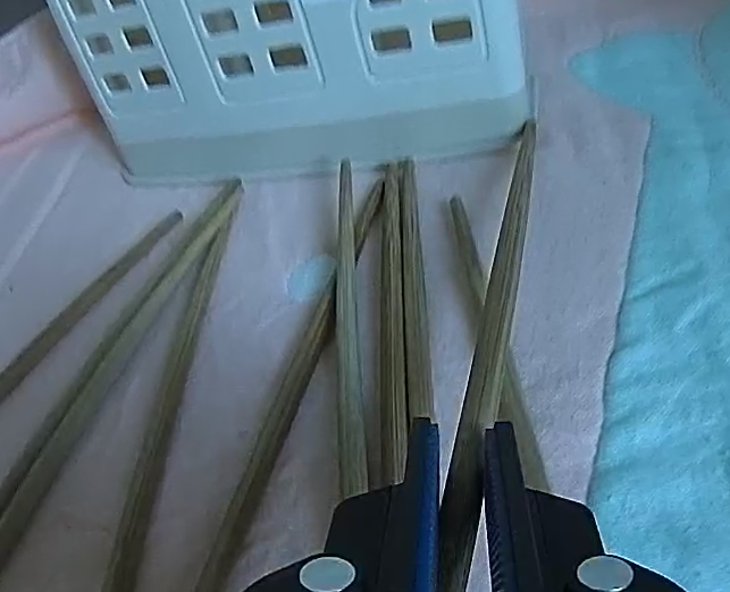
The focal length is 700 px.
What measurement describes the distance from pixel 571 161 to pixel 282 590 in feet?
0.702

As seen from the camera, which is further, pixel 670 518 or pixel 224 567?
pixel 224 567

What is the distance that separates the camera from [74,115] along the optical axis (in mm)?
378

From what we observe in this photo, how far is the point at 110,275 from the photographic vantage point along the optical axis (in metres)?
0.271

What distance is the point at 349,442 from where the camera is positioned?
0.605ft

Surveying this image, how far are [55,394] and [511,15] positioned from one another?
8.36 inches

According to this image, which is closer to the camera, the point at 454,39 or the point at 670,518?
the point at 670,518

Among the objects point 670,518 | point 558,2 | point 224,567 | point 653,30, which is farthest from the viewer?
point 558,2

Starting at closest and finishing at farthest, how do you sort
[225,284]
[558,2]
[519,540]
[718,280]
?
[519,540] → [718,280] → [225,284] → [558,2]

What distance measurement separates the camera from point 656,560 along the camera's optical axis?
14.3cm

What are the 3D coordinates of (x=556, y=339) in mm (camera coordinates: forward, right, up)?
(197, 55, -13)

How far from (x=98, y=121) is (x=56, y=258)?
4.68 inches

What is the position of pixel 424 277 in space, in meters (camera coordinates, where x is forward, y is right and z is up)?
(0.224, 0.019, 0.006)

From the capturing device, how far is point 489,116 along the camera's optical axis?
25.7cm

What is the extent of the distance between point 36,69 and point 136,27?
0.151 meters

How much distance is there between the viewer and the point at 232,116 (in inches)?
10.74

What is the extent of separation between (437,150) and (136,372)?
0.140 meters

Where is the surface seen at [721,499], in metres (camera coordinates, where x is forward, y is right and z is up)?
(0.149, 0.085, -0.051)

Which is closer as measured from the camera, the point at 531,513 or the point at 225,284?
the point at 531,513

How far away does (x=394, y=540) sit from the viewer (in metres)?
0.087

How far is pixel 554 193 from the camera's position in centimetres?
24.1

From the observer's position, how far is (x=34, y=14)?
0.367 m

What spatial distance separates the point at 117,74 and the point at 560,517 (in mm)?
258
